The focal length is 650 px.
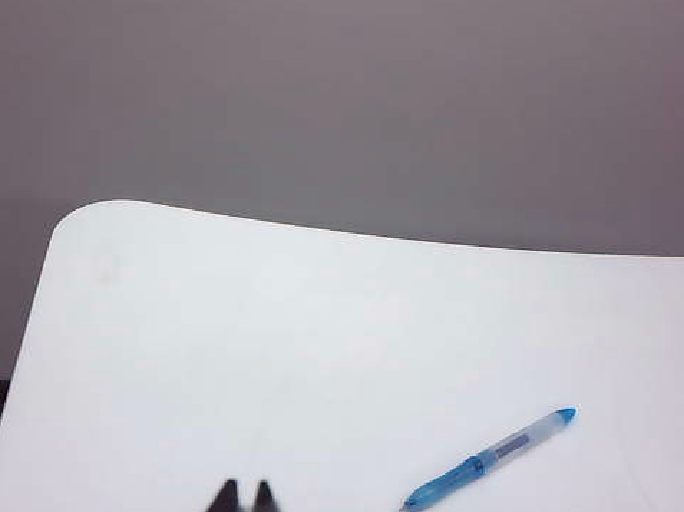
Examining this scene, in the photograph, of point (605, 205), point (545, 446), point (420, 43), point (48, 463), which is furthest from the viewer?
point (605, 205)

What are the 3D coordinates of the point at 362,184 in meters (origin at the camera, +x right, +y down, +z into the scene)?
(0.027, -0.096, 0.866)

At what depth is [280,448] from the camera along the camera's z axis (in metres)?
0.33

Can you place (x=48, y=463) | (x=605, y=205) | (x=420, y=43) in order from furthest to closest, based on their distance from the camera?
(x=605, y=205)
(x=420, y=43)
(x=48, y=463)

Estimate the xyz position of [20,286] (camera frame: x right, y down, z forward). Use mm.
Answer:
(-452, 43, 899)

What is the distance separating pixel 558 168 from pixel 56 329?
2.371 ft

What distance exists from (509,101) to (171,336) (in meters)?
0.59

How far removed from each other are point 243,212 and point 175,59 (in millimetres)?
230

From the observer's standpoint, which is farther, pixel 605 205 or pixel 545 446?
pixel 605 205

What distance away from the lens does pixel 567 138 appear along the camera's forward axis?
0.87m

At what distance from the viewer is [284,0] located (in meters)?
0.69

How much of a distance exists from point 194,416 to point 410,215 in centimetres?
62.2

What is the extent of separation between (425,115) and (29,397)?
1.991 feet

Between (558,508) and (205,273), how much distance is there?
0.797ft

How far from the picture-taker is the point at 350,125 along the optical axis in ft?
2.64

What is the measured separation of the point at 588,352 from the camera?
442 millimetres

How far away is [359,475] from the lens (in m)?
0.33

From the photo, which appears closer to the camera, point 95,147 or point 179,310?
point 179,310

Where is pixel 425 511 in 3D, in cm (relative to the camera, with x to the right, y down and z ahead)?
(4.0, 12.3, 32.0)

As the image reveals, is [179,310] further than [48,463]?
Yes

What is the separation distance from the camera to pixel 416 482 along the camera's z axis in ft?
1.09

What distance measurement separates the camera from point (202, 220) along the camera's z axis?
0.46 m

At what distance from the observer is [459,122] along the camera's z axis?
82.4 centimetres
